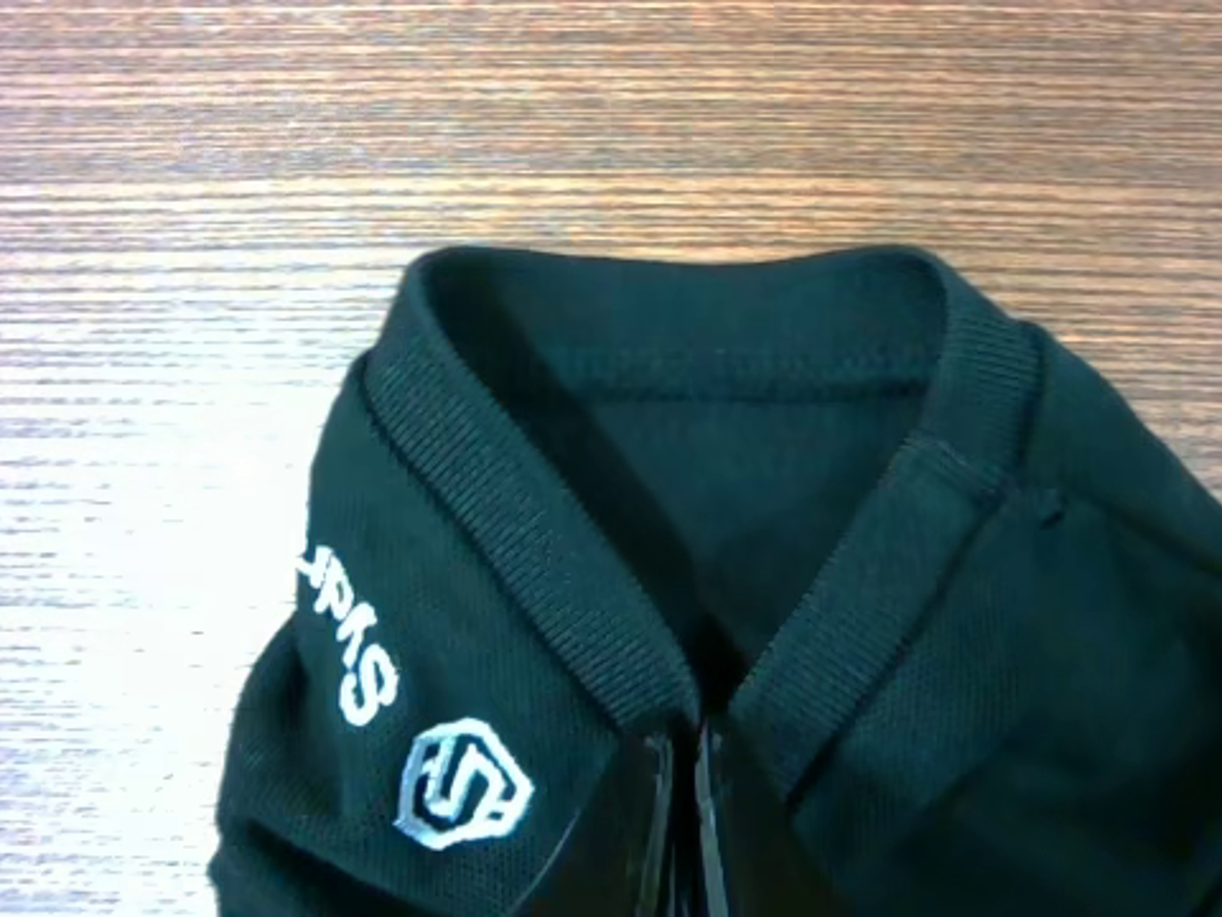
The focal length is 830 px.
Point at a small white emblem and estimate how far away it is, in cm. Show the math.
Location: (456, 752)
Edge pixels: (447, 725), (471, 839)
Apparent size = √((471 - 447)² + (839 - 725)²) = 116 px
Physical size ≈ 1.5 cm
Distance from the camera = focal length · physical size / apparent size = 830 · 1.5 / 116 = 10.7 cm
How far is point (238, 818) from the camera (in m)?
0.110
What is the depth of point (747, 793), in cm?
7.2
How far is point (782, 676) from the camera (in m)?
0.108
